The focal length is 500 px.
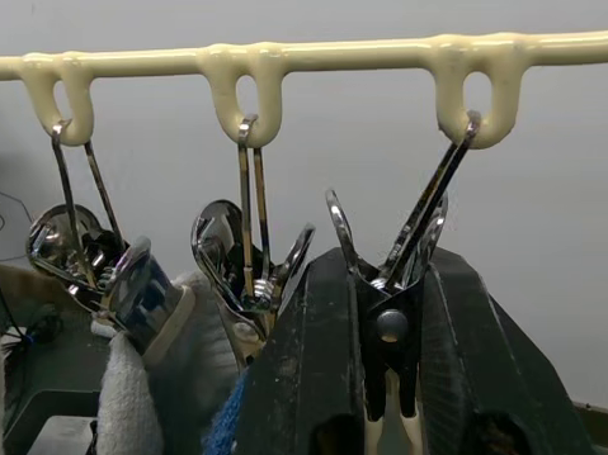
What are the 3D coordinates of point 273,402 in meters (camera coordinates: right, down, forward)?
(-0.004, 0.022, 0.064)

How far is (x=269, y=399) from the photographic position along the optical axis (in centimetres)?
6.5

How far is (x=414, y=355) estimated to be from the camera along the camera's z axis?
0.283 feet

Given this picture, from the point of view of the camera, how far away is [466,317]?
72 millimetres

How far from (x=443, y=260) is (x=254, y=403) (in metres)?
0.040

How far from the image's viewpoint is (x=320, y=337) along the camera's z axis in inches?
2.78

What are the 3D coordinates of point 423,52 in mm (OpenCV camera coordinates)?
(26, -38, 104)

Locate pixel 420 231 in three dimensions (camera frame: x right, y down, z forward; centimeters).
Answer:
(2.2, 0.1, 9.4)

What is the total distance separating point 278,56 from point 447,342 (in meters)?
0.078

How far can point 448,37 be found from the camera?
0.102 metres

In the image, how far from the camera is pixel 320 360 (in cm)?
6.7

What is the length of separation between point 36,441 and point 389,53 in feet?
3.484

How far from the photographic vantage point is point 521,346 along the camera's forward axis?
0.225 ft

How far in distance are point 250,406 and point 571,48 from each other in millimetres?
92

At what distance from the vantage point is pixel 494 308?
0.074 m

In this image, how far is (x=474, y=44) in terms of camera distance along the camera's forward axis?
3.98 inches
